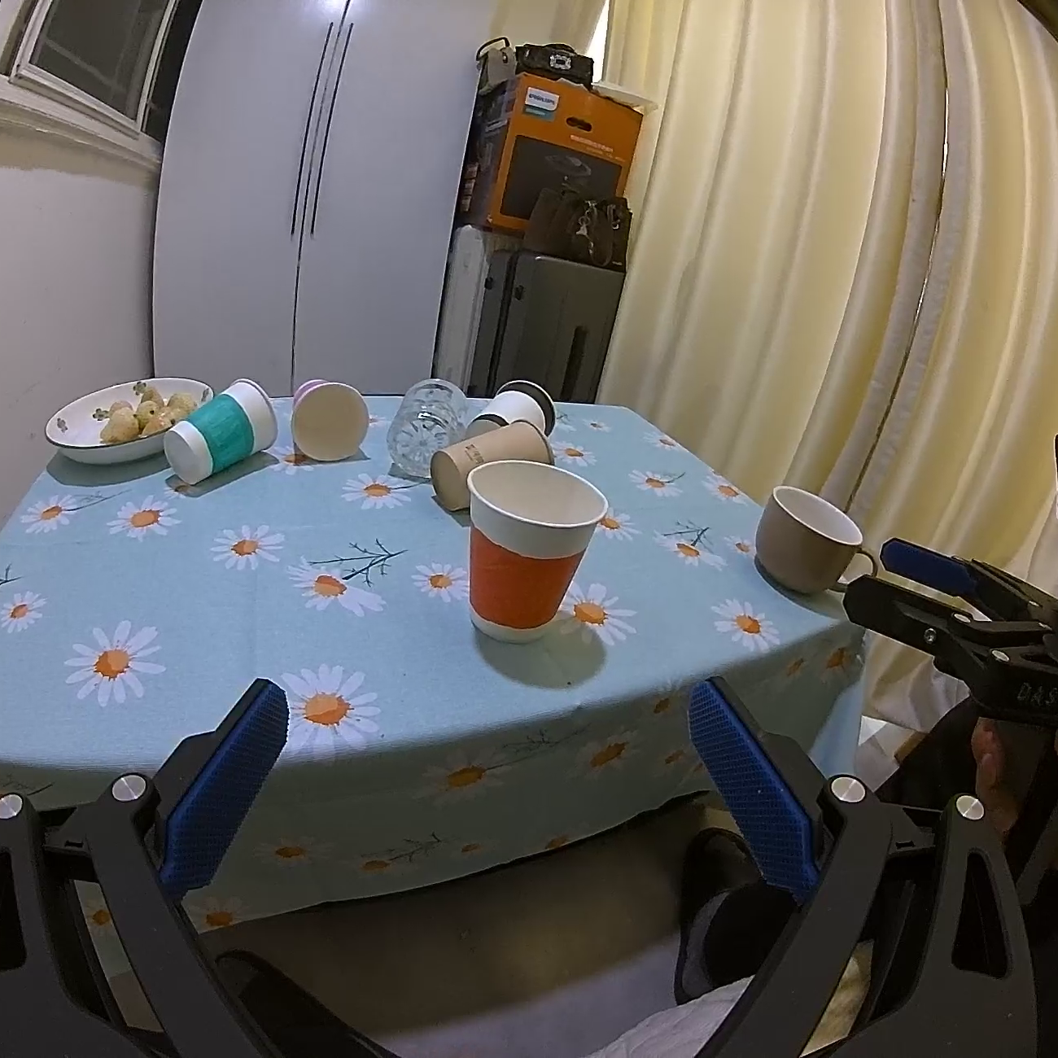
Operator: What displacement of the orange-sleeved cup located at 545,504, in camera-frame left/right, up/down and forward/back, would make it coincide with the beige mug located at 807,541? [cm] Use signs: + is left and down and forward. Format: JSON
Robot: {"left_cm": -23.5, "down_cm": 2.1, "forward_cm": 6.6}
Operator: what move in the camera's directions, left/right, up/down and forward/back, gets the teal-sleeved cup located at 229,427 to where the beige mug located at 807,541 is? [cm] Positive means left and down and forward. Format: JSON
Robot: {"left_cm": -49.4, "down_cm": 9.8, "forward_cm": -1.9}
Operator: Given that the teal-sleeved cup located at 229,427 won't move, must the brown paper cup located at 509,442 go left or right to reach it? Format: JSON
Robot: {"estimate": "left"}
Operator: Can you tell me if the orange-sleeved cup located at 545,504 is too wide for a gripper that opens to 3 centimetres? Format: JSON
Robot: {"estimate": true}
